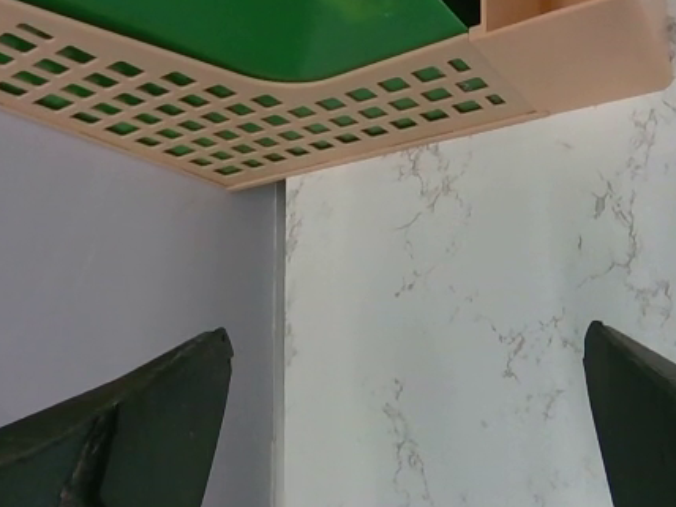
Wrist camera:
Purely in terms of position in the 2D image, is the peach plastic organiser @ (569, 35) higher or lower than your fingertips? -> higher
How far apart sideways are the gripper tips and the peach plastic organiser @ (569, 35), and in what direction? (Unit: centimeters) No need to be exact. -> right: 7 cm
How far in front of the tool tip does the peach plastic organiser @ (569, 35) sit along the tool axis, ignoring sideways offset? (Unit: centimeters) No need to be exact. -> about 16 cm
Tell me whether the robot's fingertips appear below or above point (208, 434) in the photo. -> above
